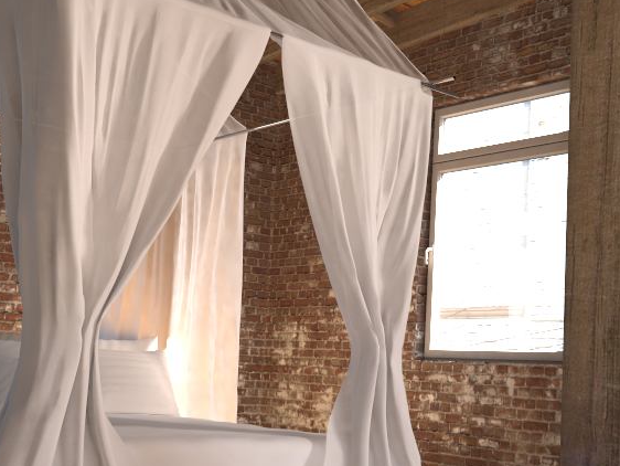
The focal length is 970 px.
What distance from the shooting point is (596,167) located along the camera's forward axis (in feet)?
8.56

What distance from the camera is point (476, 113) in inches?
263

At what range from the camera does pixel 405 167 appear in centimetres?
429

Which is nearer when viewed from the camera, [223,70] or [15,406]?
[15,406]

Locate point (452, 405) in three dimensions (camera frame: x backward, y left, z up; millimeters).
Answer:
(-6368, -951, -1141)

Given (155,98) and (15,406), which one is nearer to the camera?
(15,406)

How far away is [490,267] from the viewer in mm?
6400

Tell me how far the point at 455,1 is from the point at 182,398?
328 centimetres

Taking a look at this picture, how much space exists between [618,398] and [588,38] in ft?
3.27

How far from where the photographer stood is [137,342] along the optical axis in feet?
19.3

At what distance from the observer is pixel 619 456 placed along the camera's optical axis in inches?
95.8

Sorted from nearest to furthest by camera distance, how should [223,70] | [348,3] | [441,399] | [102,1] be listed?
1. [102,1]
2. [223,70]
3. [348,3]
4. [441,399]

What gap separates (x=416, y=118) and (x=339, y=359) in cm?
333

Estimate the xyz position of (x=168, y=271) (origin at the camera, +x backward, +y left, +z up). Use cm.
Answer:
(-610, 87, -24)

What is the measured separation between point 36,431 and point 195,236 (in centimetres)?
288

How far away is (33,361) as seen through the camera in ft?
10.5

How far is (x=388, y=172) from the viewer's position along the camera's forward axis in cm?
426

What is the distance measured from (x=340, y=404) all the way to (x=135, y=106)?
1.54 metres

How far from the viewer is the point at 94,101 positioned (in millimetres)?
3378

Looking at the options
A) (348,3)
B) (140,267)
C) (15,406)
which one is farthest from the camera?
(140,267)

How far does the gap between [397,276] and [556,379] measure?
2010mm

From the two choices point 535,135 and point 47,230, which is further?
point 535,135

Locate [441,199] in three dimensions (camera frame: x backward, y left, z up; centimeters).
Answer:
(-683, -93, 24)
